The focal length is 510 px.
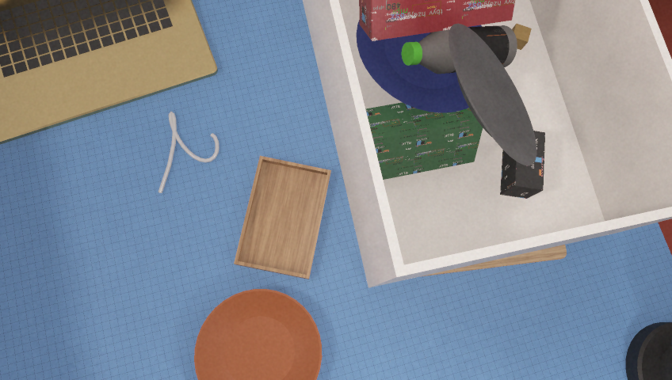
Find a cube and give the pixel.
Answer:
(521, 35)

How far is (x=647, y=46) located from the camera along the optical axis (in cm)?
65.2

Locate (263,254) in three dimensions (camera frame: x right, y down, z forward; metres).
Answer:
(-0.107, 0.095, 0.753)

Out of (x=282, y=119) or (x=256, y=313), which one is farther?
(x=282, y=119)

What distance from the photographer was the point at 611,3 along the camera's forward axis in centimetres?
69.9

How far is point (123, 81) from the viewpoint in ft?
2.60

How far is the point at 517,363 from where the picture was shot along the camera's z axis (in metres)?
0.75

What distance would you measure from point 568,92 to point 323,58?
15.98 inches

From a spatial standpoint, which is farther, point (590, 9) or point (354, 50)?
point (354, 50)

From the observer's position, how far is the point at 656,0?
1754 millimetres

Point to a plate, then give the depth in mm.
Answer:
(492, 94), 670 mm

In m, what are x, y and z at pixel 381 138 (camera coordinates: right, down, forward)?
(0.062, -0.070, 0.697)

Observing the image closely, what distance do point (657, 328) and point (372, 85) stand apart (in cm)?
55.6

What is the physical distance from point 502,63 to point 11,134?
0.73 meters

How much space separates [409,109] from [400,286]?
26.0cm

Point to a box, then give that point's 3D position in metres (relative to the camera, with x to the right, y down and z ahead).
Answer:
(524,176), at (0.276, -0.020, 0.752)

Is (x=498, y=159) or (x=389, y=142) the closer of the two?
(x=389, y=142)

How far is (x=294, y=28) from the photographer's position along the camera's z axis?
84.8cm

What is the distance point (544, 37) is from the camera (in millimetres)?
869

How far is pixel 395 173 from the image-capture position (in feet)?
2.49
